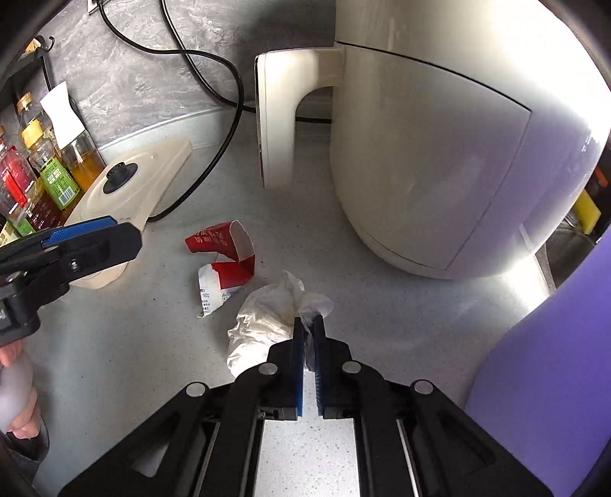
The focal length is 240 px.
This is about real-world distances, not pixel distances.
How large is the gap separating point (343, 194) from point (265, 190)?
8.4 cm

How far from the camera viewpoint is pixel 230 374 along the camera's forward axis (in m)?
0.127

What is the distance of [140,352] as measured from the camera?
131 mm

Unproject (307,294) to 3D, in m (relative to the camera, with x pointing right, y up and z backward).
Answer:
(0.001, -0.019, -0.134)

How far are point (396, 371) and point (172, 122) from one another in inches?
14.89

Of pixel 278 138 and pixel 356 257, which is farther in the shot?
pixel 356 257

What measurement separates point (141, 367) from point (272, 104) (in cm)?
19.9

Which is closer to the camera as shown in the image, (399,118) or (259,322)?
(399,118)

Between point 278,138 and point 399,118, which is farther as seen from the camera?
point 278,138

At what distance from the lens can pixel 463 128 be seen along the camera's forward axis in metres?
0.064

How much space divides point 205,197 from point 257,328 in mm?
154

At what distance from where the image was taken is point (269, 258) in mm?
173

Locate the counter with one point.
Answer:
(512, 283)

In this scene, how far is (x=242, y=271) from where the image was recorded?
159mm

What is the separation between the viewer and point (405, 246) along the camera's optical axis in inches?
5.16

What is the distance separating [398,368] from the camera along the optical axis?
0.125m

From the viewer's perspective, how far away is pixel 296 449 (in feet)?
0.332

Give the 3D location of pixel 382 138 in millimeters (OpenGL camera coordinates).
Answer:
(38, 60, -100)
